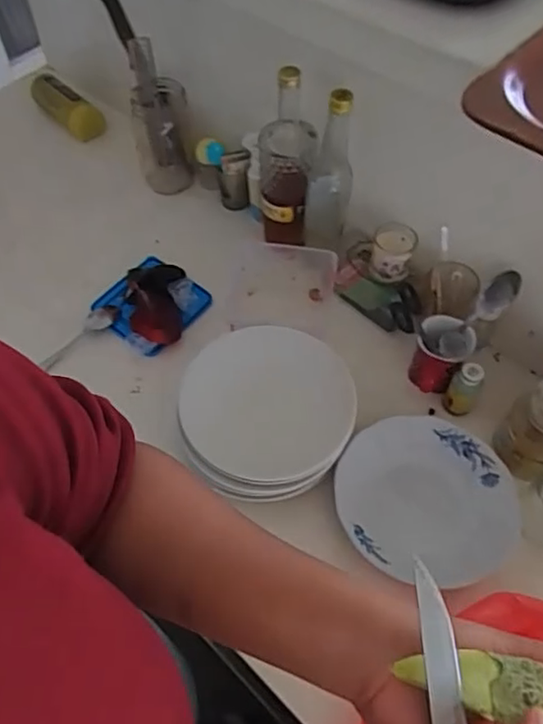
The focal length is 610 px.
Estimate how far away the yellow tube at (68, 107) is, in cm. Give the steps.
Opposite edges: (33, 78), (101, 135)
True span: about 16.7 cm
Apparent span = sqrt((101 - 33)^2 + (135 - 78)^2) = 89 px
Depth = focal length * true span / apparent span = 610 * 16.7 / 89 = 114.5 cm
